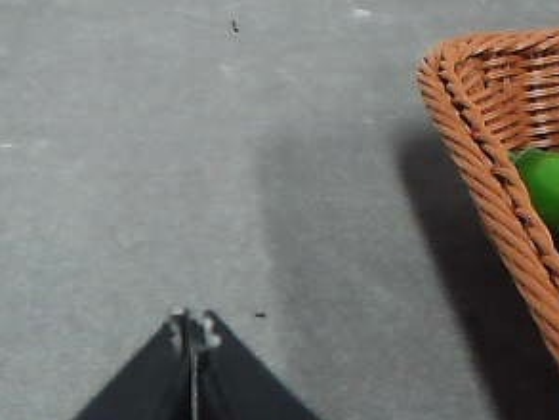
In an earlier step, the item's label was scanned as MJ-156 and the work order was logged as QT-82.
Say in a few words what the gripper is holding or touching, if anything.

Nothing, as far as can be seen

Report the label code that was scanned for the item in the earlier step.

The item's label was scanned as MJ-156.

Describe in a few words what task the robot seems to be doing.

Possibly moving items into or out of a basket

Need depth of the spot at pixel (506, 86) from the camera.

35.2 cm or so.

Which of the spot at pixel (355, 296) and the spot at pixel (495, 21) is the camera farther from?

Farther: the spot at pixel (495, 21)

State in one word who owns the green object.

Unknown

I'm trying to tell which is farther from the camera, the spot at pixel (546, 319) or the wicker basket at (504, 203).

That would be the wicker basket at (504, 203).

